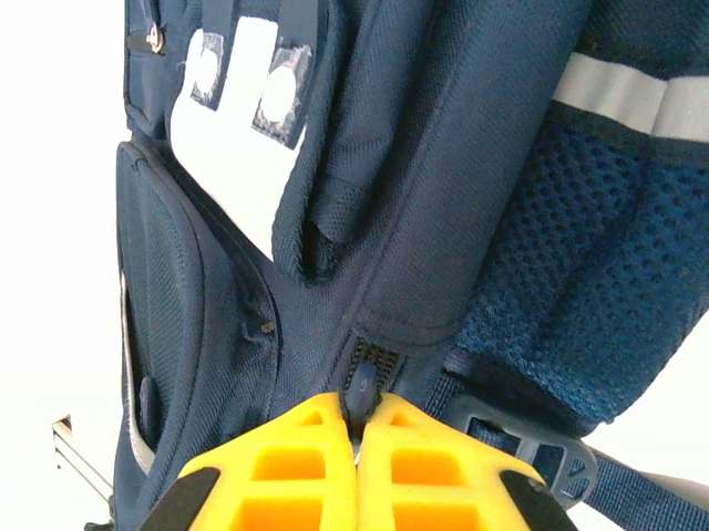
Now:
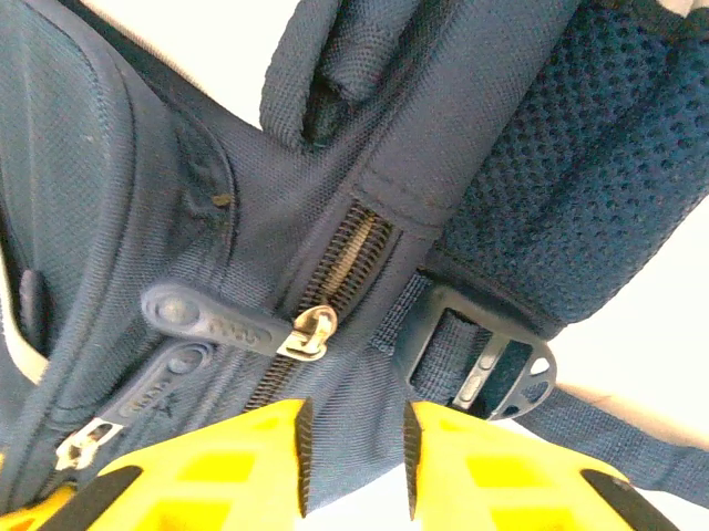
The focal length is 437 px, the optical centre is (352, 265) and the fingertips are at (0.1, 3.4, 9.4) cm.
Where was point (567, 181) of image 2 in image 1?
[569, 290]
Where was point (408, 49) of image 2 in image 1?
[384, 194]
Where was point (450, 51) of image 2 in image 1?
[421, 195]
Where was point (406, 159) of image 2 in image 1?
[398, 296]
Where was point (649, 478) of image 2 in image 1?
out of view
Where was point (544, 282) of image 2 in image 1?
[565, 386]
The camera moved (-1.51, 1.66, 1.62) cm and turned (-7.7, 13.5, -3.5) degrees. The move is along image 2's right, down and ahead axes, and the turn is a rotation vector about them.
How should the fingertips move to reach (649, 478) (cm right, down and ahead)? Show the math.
Match in image 1: out of view, so can't triangulate
Estimated depth ≈ 17.5 cm
Right of the camera ≈ 12.1 cm
Down from the camera ≈ 8.7 cm
From the fingertips = (right, down, depth) - fingertips = (12.1, 8.7, 17.5) - (0.1, 3.4, 9.4) = (12.0, 5.3, 8.1) cm
Between the fingers? no
